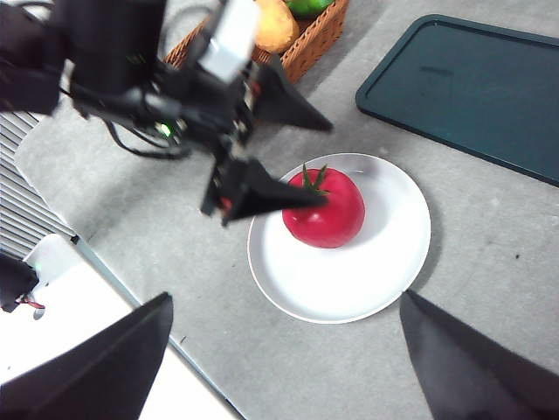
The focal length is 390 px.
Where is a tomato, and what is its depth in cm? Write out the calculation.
Location: (325, 211)
Edge pixels: (316, 247), (334, 168)
Span in the image = sqrt((334 - 316)^2 + (247 - 168)^2) = 81 px
Actual span: about 7.6 cm
Distance from the camera = focal length * actual span / span in the image = 390 * 7.6 / 81 = 36.6 cm
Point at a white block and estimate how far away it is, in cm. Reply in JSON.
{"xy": [65, 302], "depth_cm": 49.6}
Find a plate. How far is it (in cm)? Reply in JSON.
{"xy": [384, 263], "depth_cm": 37.2}
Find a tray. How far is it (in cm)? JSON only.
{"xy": [476, 87], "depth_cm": 42.8}
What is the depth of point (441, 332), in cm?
9.4
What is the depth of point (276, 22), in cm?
51.4
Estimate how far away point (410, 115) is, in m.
0.441
